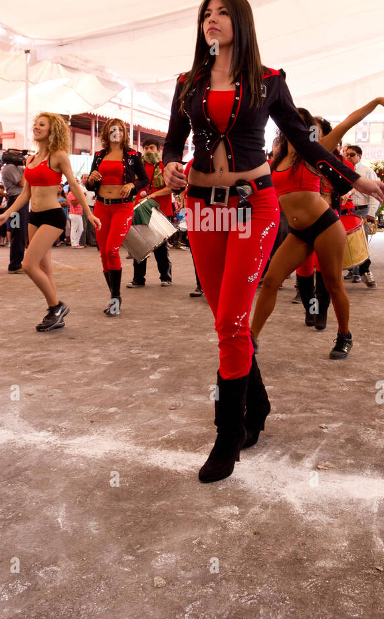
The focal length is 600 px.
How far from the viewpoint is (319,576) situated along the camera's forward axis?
194 centimetres

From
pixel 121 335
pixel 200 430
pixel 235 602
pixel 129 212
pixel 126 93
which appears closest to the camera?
pixel 235 602

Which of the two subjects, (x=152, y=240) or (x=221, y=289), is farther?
(x=152, y=240)

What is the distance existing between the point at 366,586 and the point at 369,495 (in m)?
0.60

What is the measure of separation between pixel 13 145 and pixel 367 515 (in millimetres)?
18314

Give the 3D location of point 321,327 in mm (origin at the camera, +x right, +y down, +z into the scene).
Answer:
(1215, 166, 5637)

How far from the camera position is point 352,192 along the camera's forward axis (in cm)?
815

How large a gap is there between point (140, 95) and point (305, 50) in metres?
4.85

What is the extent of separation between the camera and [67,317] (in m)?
6.14

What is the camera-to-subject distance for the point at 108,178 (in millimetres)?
6247

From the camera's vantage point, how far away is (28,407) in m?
3.53

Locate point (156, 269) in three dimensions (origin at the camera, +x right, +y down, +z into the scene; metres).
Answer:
(-0.63, -0.73, 10.75)

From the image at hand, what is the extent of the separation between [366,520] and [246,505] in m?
0.45

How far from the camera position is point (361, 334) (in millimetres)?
5399

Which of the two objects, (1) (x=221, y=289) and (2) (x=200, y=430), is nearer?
(1) (x=221, y=289)

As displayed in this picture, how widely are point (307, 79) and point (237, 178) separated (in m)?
18.9

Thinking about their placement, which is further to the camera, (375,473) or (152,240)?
(152,240)

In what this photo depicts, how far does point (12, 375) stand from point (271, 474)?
7.18 ft

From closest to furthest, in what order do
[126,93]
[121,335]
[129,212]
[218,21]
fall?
[218,21], [121,335], [129,212], [126,93]

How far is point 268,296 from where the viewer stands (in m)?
4.29

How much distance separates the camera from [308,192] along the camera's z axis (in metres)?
4.35

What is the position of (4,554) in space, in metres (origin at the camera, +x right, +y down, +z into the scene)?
(-0.62, 0.80, 2.10)

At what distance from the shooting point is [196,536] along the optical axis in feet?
7.12
